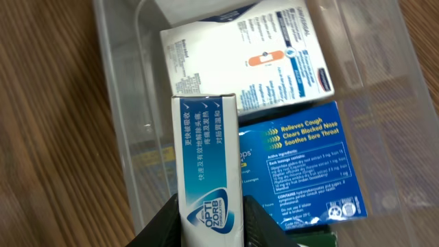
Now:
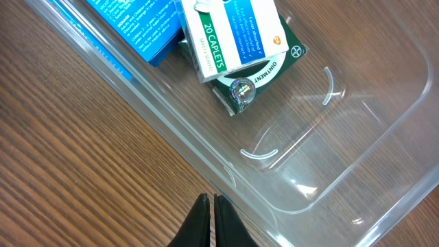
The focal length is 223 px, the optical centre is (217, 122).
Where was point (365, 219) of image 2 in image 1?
out of view
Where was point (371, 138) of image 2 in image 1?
out of view
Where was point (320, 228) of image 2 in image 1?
out of view
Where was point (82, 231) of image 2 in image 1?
out of view
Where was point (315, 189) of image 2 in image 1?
out of view
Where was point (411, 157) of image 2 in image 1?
out of view
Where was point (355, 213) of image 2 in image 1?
out of view
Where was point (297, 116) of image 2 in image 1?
out of view
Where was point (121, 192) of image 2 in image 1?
out of view
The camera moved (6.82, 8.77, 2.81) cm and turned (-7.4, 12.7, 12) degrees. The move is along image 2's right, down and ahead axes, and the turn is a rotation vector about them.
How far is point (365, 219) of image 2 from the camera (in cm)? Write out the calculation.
Same point in image 1: out of view, so can't triangulate
Estimated depth ≈ 19.9 cm
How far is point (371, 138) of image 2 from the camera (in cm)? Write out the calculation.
Same point in image 1: out of view, so can't triangulate
Estimated depth ≈ 19.6 cm
